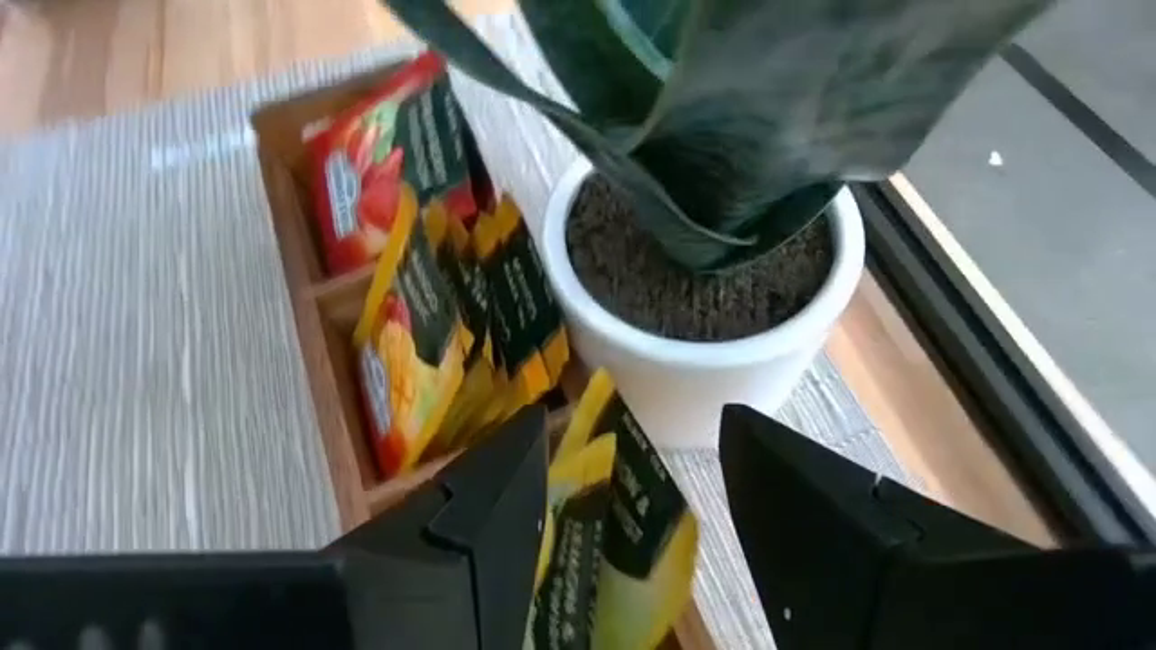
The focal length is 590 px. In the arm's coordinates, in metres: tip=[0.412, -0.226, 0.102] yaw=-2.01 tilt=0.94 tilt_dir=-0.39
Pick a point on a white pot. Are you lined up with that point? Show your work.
White pot: pixel (680, 378)
Spot straight below the gripper: (643, 468)
Error right in the picture ≈ 0.011 m
Error up in the picture ≈ 0.030 m
Picture right, in the arm's axes = (cos(yaw), sin(yaw)) = (cos(-2.01), sin(-2.01)) = (-0.425, -0.905)
Picture up, in the arm's axes = (-sin(yaw), cos(yaw)) = (0.905, -0.425)
Move = error right × picture right + error up × picture up = 0.011 × (-0.425, -0.905) + 0.030 × (0.905, -0.425) = (0.022, -0.023) m
New position = tip + move = (0.412, -0.226) + (0.022, -0.023) = (0.434, -0.249) m
Length of the move = √(0.022² + (-0.023)²) = 0.032 m
Lined up (within 0.02 m)? 0.032 ≥ 0.02, so no
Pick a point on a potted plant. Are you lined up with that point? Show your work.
Potted plant: pixel (716, 186)
Spot straight below the gripper: (643, 468)
Error right in the picture ≈ 0.016 m
Error up in the picture ≈ 0.041 m
Picture right, in the arm's axes = (cos(yaw), sin(yaw)) = (cos(-2.01), sin(-2.01)) = (-0.425, -0.905)
Picture up, in the arm's axes = (-sin(yaw), cos(yaw)) = (0.905, -0.425)
Move = error right × picture right + error up × picture up = 0.016 × (-0.425, -0.905) + 0.041 × (0.905, -0.425) = (0.030, -0.032) m
New position = tip + move = (0.412, -0.226) + (0.030, -0.032) = (0.442, -0.258) m
Length of the move = √(0.030² + (-0.032)²) = 0.044 m
Lined up (within 0.02 m)? 0.044 ≥ 0.02, so no
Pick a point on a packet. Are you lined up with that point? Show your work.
Packet: pixel (391, 143)
Spot straight below the gripper: (643, 468)
Error right in the picture ≈ -0.084 m
Error up in the picture ≈ 0.126 m
Picture right, in the arm's axes = (cos(yaw), sin(yaw)) = (cos(-2.01), sin(-2.01)) = (-0.425, -0.905)
Picture up, in the arm's axes = (-sin(yaw), cos(yaw)) = (0.905, -0.425)
Move = error right × picture right + error up × picture up = -0.084 × (-0.425, -0.905) + 0.126 × (0.905, -0.425) = (0.150, 0.022) m
New position = tip + move = (0.412, -0.226) + (0.150, 0.022) = (0.562, -0.204) m
Length of the move = √(0.150² + 0.022²) = 0.152 m
Lined up (within 0.02 m)? 0.152 ≥ 0.02, so no
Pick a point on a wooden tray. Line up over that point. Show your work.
Wooden tray: pixel (327, 298)
Spot straight below the gripper: (643, 468)
Error right in the picture ≈ -0.104 m
Error up in the picture ≈ 0.073 m
Picture right, in the arm's axes = (cos(yaw), sin(yaw)) = (cos(-2.01), sin(-2.01)) = (-0.425, -0.905)
Picture up, in the arm's axes = (-sin(yaw), cos(yaw)) = (0.905, -0.425)
Move = error right × picture right + error up × picture up = -0.104 × (-0.425, -0.905) + 0.073 × (0.905, -0.425) = (0.110, 0.063) m
New position = tip + move = (0.412, -0.226) + (0.110, 0.063) = (0.522, -0.163) m
Length of the move = √(0.110² + 0.063²) = 0.127 m
Lined up already (within 0.02 m)? 0.127 ≥ 0.02, so no
